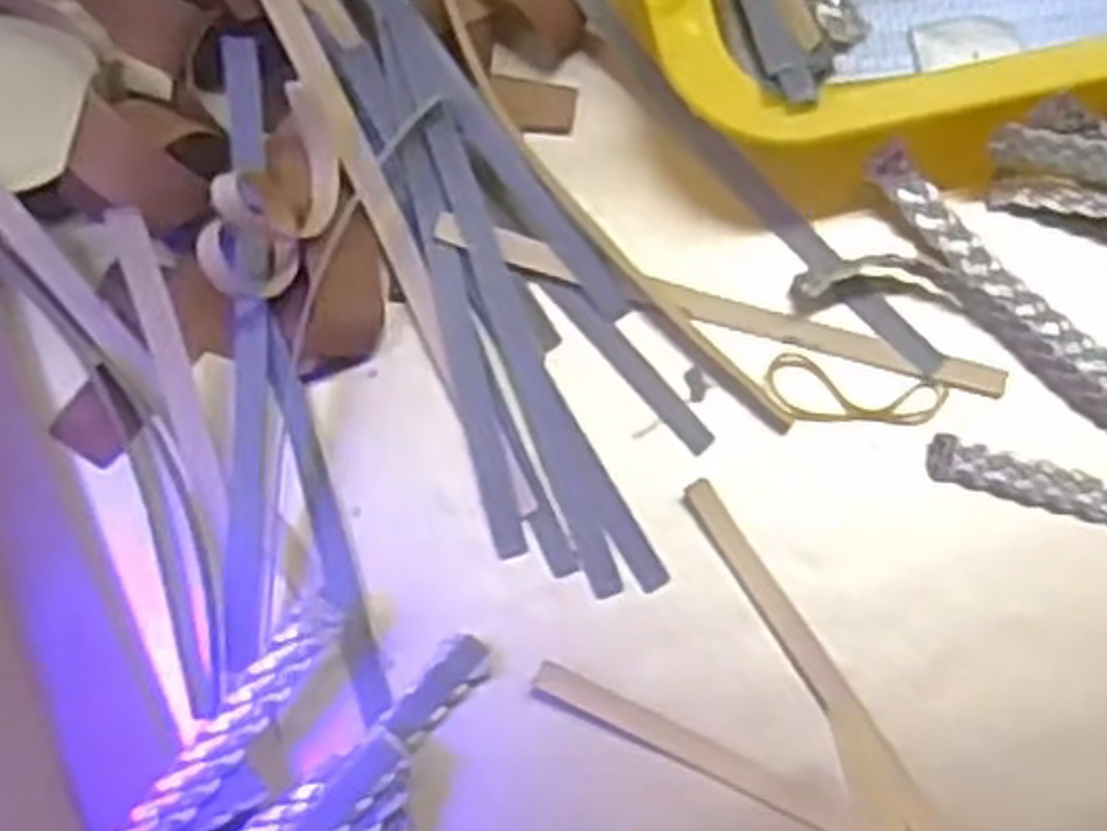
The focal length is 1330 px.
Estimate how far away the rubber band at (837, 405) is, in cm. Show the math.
Edge pixels: (763, 380), (937, 417)
Real span ~ 5.3 cm
Span in pixels = sqrt((937 - 763)**2 + (417 - 380)**2) = 178 px
Distance = focal length * real span / span in pixels = 1330 * 5.3 / 178 = 39.6 cm
